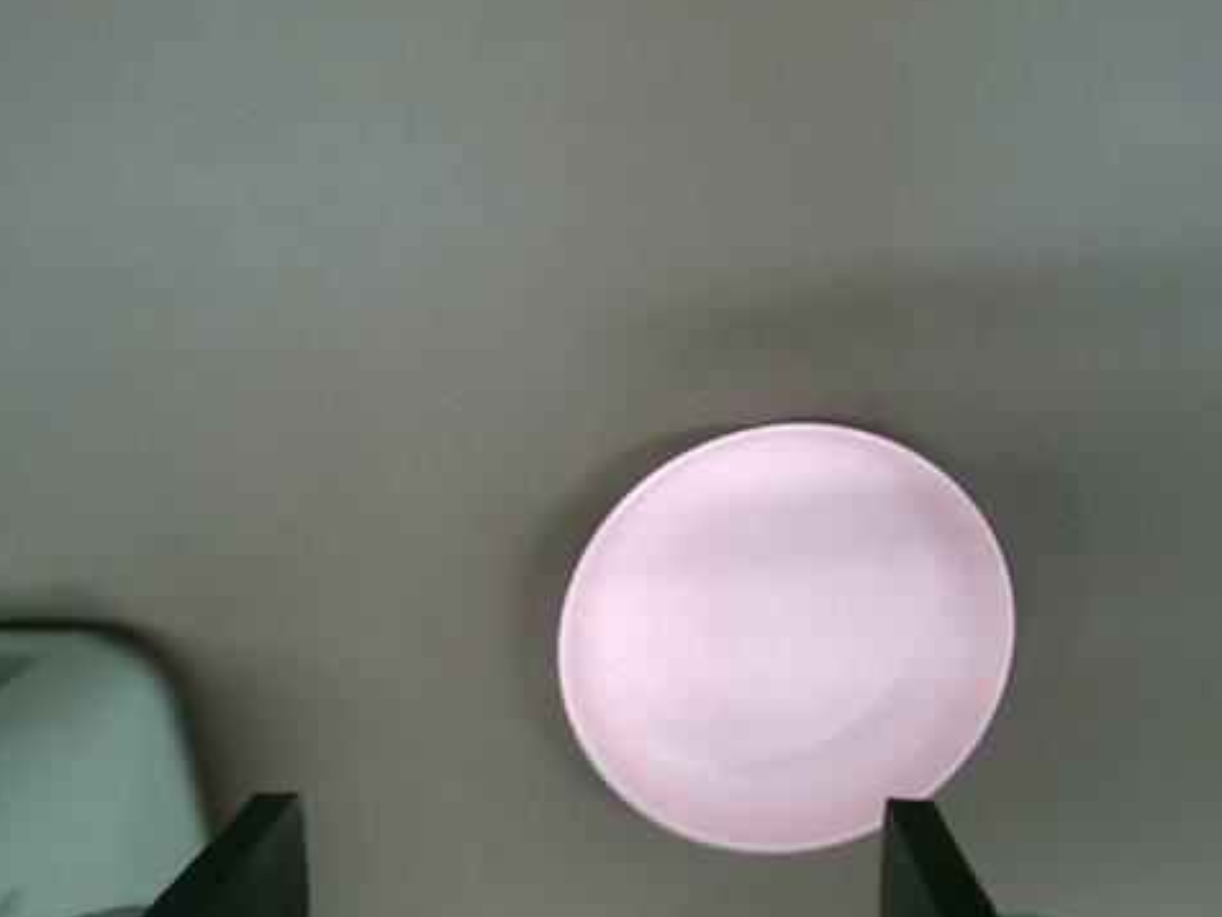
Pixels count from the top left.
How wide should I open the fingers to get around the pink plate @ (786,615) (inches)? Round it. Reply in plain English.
The width of the pink plate @ (786,615) is 8 inches.
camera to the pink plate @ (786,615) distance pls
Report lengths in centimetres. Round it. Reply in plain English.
The pink plate @ (786,615) has a depth from the camera of 45 centimetres.
